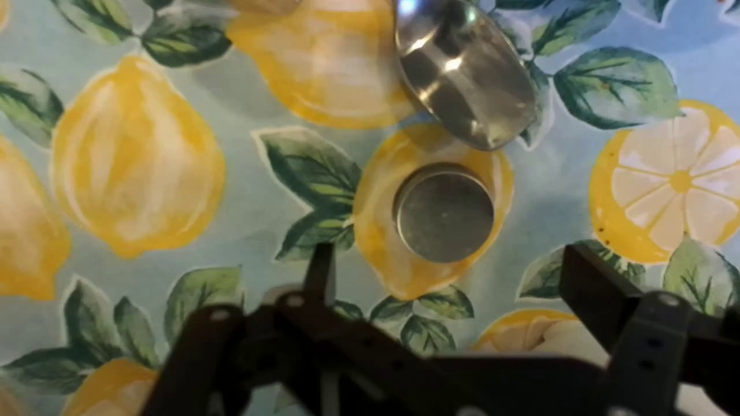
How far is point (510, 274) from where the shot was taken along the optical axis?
0.654ft

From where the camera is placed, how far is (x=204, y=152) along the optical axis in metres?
0.174

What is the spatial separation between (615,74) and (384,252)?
120 millimetres

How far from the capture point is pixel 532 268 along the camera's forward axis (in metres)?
0.199

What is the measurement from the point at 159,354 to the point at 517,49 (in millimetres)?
211

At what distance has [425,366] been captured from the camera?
83 mm

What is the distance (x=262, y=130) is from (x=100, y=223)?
82 mm

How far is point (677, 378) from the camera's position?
0.266 ft

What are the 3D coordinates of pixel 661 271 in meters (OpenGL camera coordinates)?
(0.137, -0.030, -0.201)

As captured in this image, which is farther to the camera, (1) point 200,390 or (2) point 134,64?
(2) point 134,64

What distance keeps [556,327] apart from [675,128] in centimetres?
10.4

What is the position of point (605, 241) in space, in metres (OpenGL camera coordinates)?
(0.107, -0.015, -0.195)

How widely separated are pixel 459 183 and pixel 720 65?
115mm

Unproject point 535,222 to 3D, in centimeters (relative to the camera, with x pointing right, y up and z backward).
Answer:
(7.4, -0.6, -19.1)

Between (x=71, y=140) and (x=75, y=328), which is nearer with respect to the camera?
(x=71, y=140)

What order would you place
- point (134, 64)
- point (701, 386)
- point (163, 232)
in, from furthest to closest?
1. point (163, 232)
2. point (134, 64)
3. point (701, 386)

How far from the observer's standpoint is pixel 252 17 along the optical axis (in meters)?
0.159

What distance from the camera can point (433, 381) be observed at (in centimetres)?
7.7

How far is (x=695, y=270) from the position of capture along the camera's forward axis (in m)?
0.202

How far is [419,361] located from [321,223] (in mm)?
109

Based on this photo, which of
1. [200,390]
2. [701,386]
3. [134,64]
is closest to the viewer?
[200,390]

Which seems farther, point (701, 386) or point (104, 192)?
point (104, 192)

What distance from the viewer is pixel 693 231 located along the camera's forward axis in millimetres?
195
